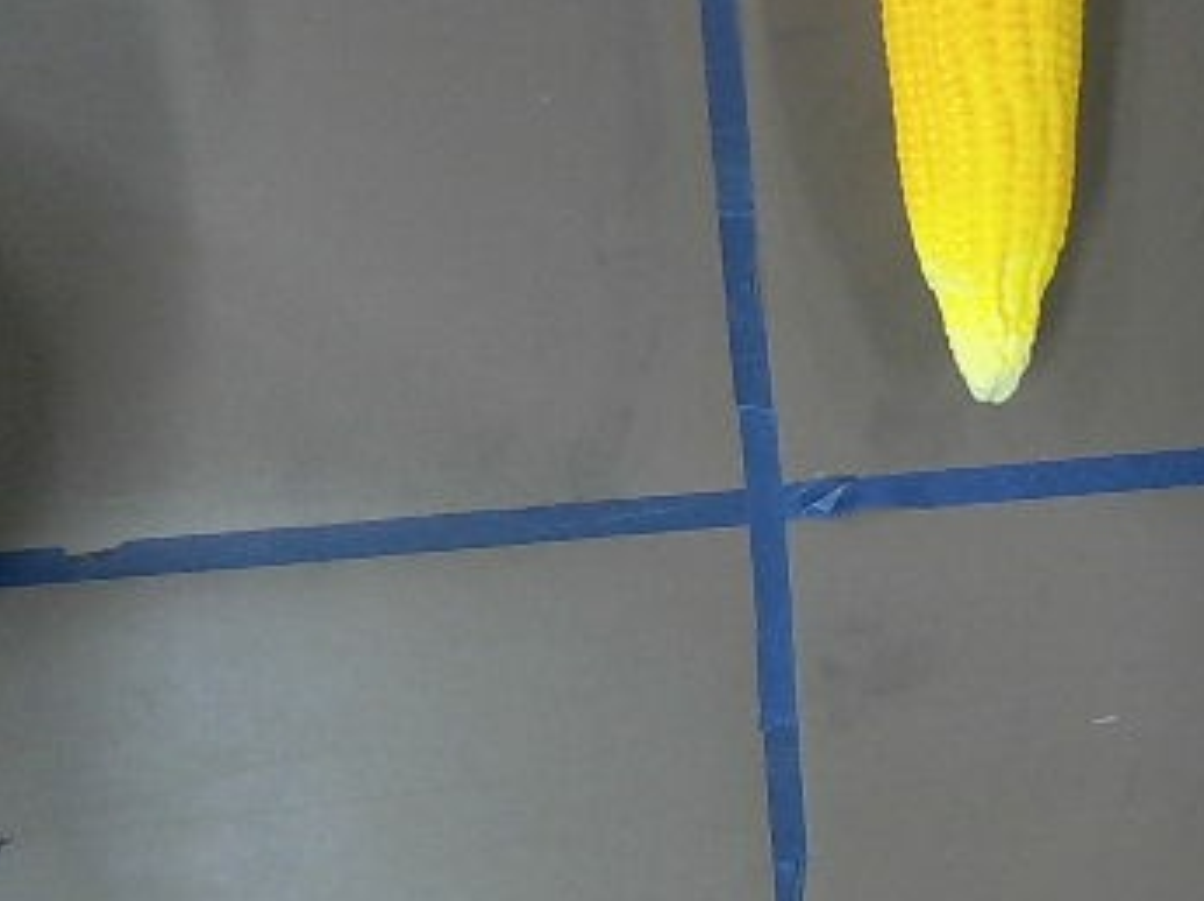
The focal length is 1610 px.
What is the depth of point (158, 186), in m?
0.417
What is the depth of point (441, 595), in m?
0.440
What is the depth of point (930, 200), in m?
0.389
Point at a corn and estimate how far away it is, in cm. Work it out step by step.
Position in the image: (978, 64)
Opposite edges: (891, 111), (1080, 111)
Apparent size = 1080 − 891 = 189 px
Real size ≈ 4.5 cm
Distance = focal length × real size ÷ apparent size = 1610 × 4.5 ÷ 189 = 38.3 cm
